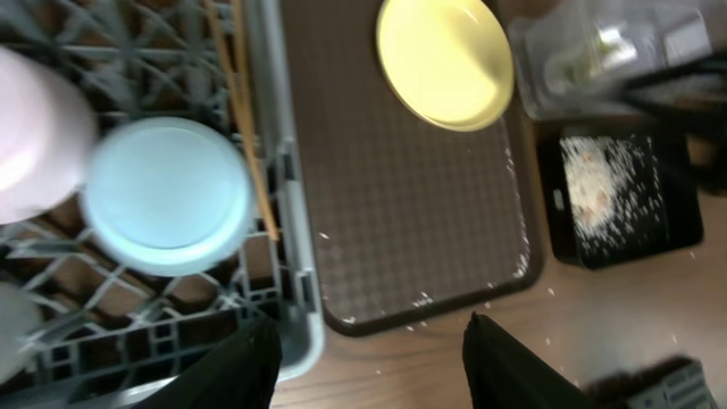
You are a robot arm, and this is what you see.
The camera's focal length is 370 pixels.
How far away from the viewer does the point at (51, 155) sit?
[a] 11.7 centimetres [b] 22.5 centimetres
b
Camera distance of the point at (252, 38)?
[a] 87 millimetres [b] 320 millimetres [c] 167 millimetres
b
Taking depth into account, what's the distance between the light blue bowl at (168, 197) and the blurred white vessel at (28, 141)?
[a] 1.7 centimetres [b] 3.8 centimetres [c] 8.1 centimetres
c
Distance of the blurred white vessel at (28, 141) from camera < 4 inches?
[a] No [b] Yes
a
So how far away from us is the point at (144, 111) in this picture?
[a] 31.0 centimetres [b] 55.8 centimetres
a
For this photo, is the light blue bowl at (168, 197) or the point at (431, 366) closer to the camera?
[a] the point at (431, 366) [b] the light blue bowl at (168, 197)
b
